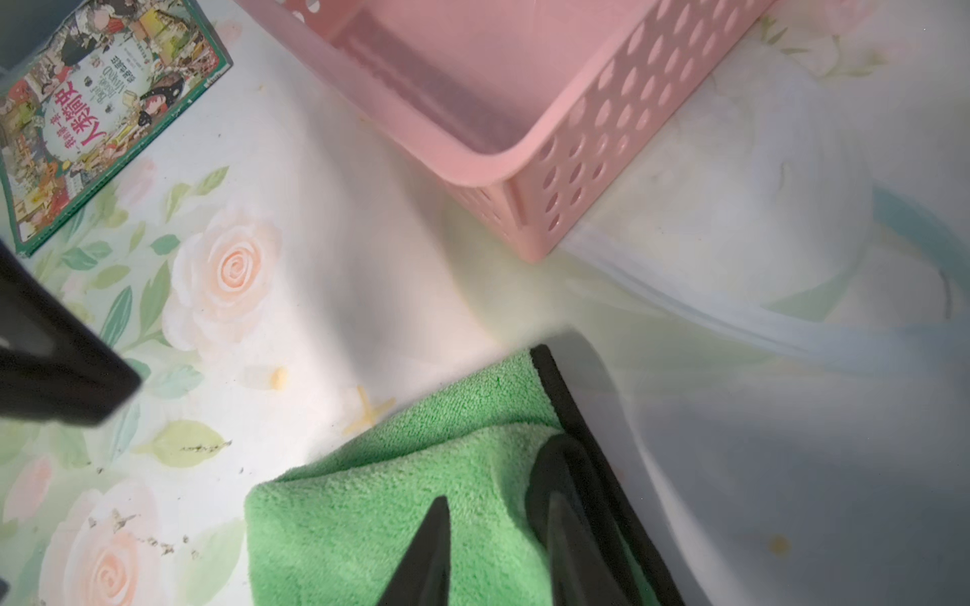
> What distance is the pink basket located at 523,93 from the camera at? (in cm)
Approximately 19.7 cm.
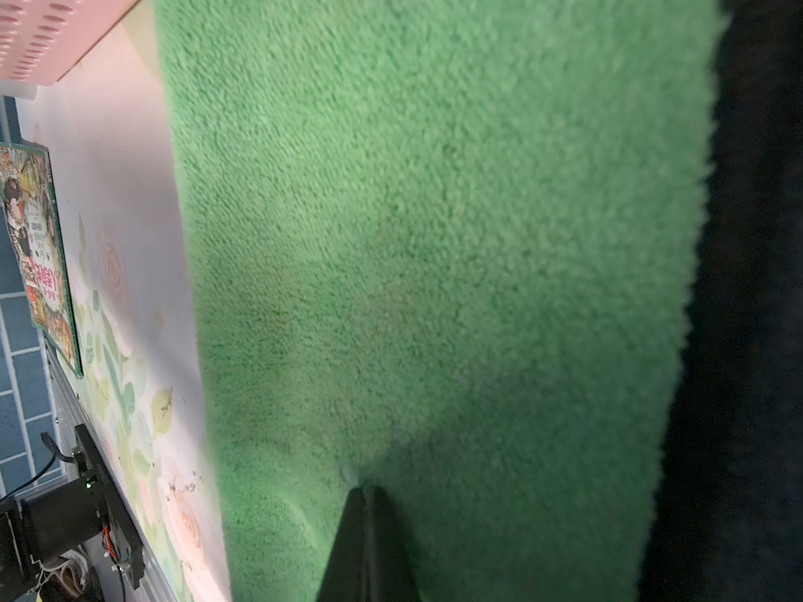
> What distance is the pink perforated basket located at 7,28 from the camera at? (in cm)
Approximately 17.0 cm.
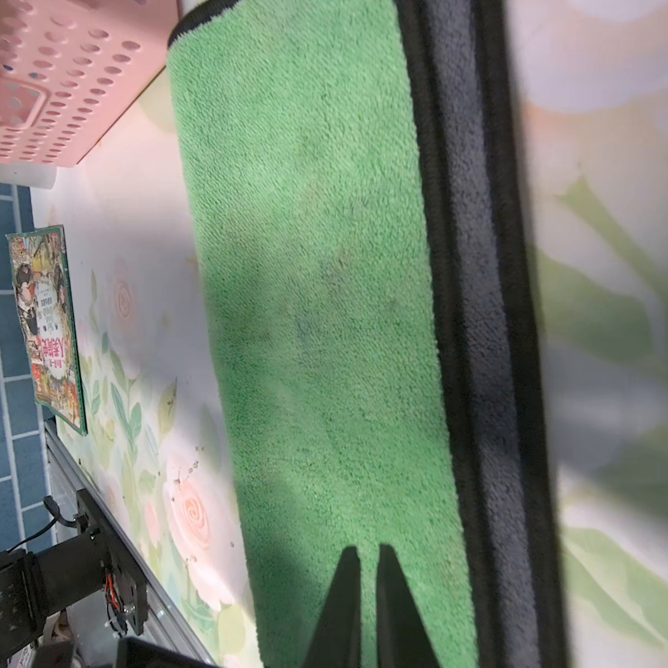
> What distance is the pink basket located at 43,68 from the camera at? (in cm)
Approximately 21.0 cm.
